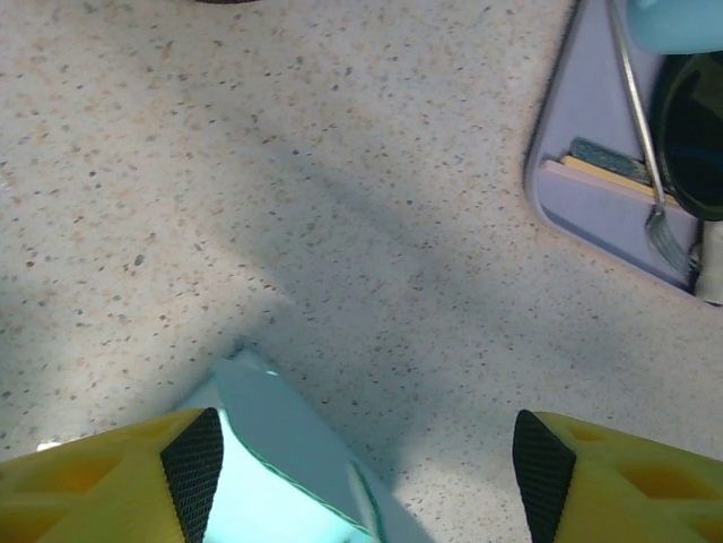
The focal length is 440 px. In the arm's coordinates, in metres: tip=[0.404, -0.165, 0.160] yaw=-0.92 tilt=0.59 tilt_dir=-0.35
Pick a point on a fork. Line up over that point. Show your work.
Fork: pixel (667, 226)
Where the gripper would land: (226, 296)
Offset right in the picture ≈ 0.359 m
Offset up in the picture ≈ 0.024 m
Picture right, in the arm's axes = (cos(yaw), sin(yaw)) = (cos(-0.92), sin(-0.92)) = (0.606, -0.796)
Picture up, in the arm's axes = (-sin(yaw), cos(yaw)) = (0.796, 0.606)
Move = offset right × picture right + offset up × picture up = 0.359 × (0.606, -0.796) + 0.024 × (0.796, 0.606) = (0.237, -0.271) m
Target = tip + move = (0.404, -0.165) + (0.237, -0.271) = (0.641, -0.436) m
Distance to move = √(0.237² + (-0.271)²) = 0.360 m
Lined up to begin with (within 0.02 m)? 0.360 ≥ 0.02, so no
